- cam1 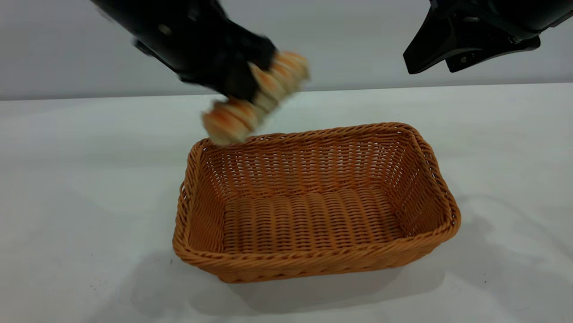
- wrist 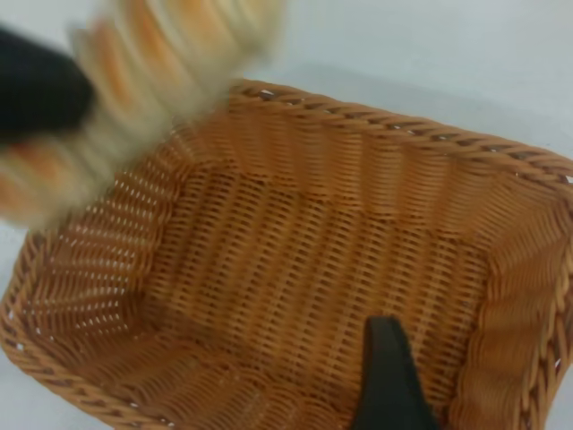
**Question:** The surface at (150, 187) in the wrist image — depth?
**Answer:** 381 millimetres

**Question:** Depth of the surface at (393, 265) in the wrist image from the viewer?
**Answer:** 344 millimetres

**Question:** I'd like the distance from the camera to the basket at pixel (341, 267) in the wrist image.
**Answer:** 352 millimetres

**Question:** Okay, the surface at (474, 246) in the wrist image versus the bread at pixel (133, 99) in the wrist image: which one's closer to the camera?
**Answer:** the bread at pixel (133, 99) in the wrist image

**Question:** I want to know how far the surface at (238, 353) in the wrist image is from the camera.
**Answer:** 358 millimetres

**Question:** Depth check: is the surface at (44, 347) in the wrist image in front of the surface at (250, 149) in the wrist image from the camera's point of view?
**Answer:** yes

